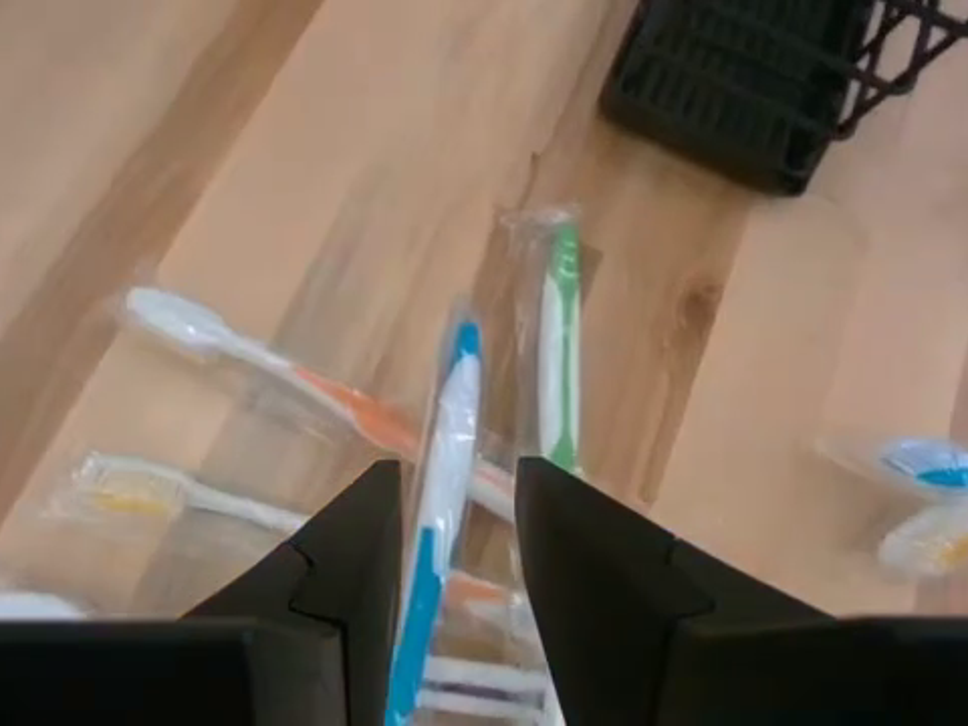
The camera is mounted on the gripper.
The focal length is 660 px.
Robot, how far forward along the gripper's pointing direction is the blue toothbrush seen at <434, 474> from your fingertips? Report lengths in cm. Reply in plain English. Close to 7.8 cm.
